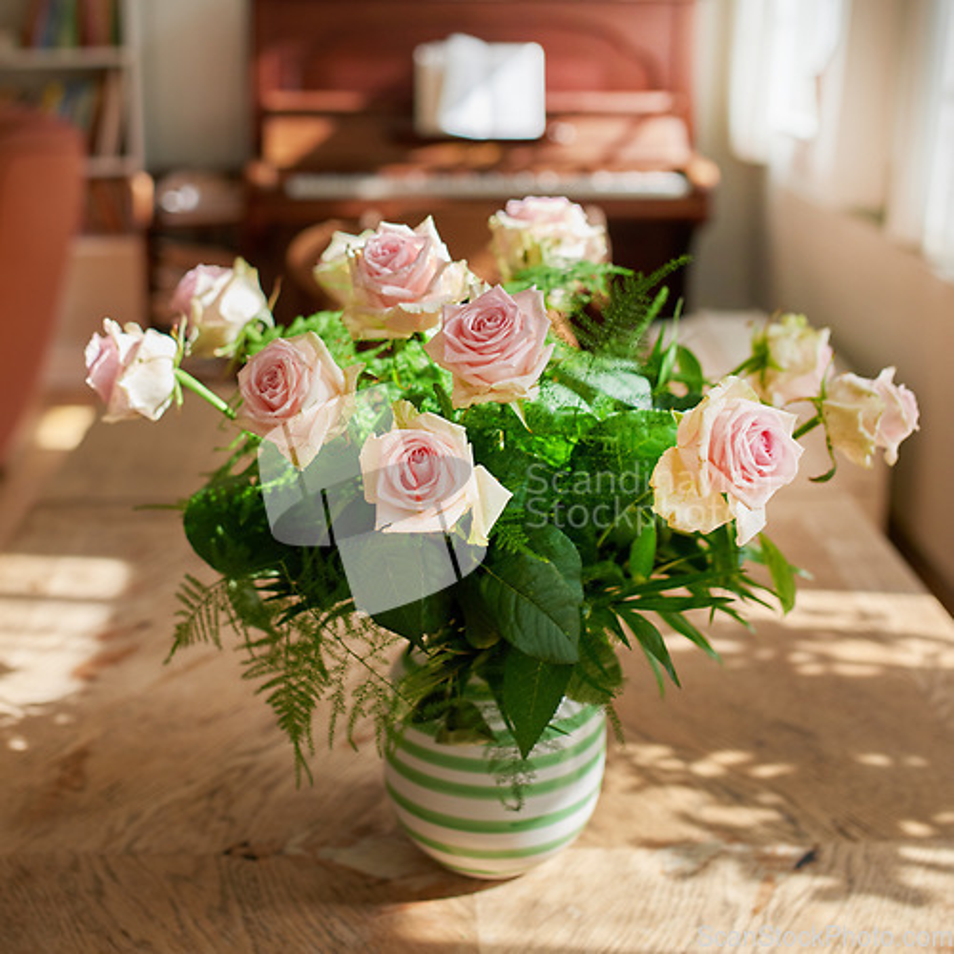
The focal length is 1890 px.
pixel (x=859, y=735) distance from the white rose at (x=392, y=279) (meters): 0.65
closer one (pixel (x=411, y=352), the pink rose at (x=725, y=462)): pink rose at (x=725, y=462)
the white rose at (x=392, y=279) depth from viewpoint (meters): 1.35
pixel (x=231, y=748) camera distance (meters): 1.67
the pink rose at (x=725, y=462) / pixel (x=231, y=748) distance (meters): 0.62
pixel (x=411, y=352) distance from pixel (x=235, y=764) (meters): 0.42
viewer distance to pixel (x=859, y=735) (meters): 1.69
